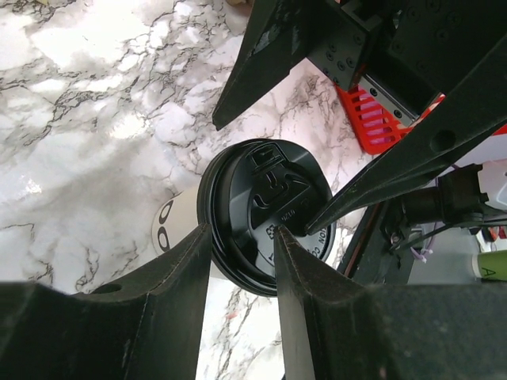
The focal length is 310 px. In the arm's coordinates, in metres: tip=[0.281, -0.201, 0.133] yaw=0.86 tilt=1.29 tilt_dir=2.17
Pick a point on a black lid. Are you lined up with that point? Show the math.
Black lid: pixel (264, 184)
Spot straight below the gripper: (240, 233)
Offset right in the picture ~ 0.014 m
Offset up in the picture ~ 0.028 m
Picture right, in the arm's axes = (cos(yaw), sin(yaw)) = (cos(0.86), sin(0.86)) = (0.652, 0.758)
Picture up, in the arm's axes = (-sin(yaw), cos(yaw)) = (-0.758, 0.652)
Move = offset right * picture right + offset up * picture up = 0.014 * (0.652, 0.758) + 0.028 * (-0.758, 0.652) = (-0.012, 0.029) m
New position = tip + move = (0.281, -0.201) + (-0.012, 0.029) = (0.269, -0.172) m
Length of the move = sqrt((-0.012)**2 + 0.029**2) = 0.031 m
Lined up (within 0.02 m)? 0.031 >= 0.02, so no
